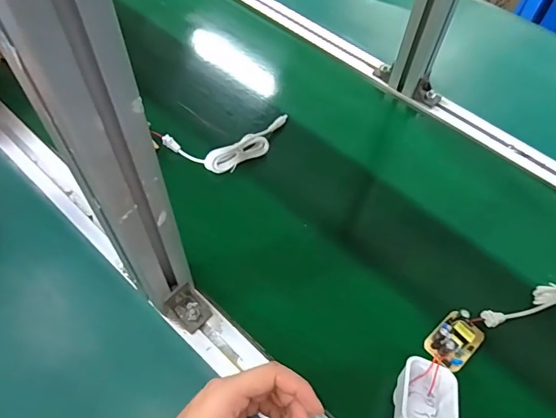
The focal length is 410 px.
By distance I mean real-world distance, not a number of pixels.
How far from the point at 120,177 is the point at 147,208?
0.040 metres

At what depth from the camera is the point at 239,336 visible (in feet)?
1.265

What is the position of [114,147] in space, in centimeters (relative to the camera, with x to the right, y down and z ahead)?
(-8.8, -3.3, 22.5)

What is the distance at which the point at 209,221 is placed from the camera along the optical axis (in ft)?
1.453

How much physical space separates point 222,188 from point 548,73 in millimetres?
499

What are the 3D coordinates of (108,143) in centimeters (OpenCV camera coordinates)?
(-8.9, -3.4, 22.1)

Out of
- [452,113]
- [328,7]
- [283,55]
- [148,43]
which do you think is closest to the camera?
[148,43]

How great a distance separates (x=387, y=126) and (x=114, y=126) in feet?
1.765

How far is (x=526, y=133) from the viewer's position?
62.7 centimetres

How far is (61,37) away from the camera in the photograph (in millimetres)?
171

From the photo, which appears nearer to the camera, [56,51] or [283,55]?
[56,51]

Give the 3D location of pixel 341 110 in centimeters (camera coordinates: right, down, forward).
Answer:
(10.3, -15.8, 67.7)

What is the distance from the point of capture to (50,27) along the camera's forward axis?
16.6cm

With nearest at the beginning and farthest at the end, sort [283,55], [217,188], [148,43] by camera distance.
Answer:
[217,188] → [148,43] → [283,55]

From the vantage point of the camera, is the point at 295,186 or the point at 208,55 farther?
the point at 208,55

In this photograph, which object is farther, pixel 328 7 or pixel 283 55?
pixel 328 7

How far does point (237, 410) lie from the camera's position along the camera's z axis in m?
0.287

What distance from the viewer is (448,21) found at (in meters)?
0.523

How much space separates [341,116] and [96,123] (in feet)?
1.715

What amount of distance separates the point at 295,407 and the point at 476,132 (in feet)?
1.468

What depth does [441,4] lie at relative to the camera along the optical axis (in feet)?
1.662

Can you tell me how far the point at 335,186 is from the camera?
534mm

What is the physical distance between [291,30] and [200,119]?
23.5cm
